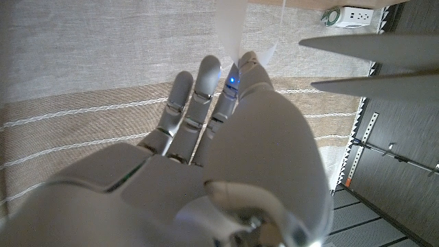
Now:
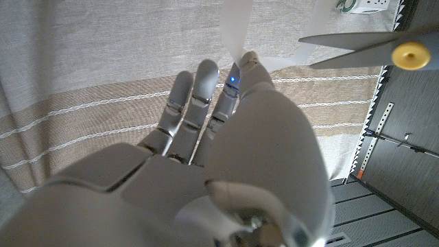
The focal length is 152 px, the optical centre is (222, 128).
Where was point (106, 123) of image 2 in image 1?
[75, 134]
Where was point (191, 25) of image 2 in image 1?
[170, 33]
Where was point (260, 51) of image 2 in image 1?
hidden
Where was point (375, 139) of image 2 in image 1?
[361, 148]
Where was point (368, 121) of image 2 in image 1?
[353, 132]
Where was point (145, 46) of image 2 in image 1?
[119, 53]
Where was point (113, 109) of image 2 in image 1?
[83, 120]
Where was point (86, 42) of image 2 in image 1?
[49, 47]
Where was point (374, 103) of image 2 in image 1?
[359, 115]
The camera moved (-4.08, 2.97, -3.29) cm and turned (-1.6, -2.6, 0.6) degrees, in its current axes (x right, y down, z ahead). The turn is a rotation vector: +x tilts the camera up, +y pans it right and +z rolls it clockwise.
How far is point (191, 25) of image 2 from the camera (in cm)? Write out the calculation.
In image 1: (170, 33)
Lens distortion: small, but non-square pixels can throw off triangulation
Depth by eye: about 52.4 cm
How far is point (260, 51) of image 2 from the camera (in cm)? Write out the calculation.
In image 1: hidden, so can't triangulate
Depth by eye: about 60.1 cm
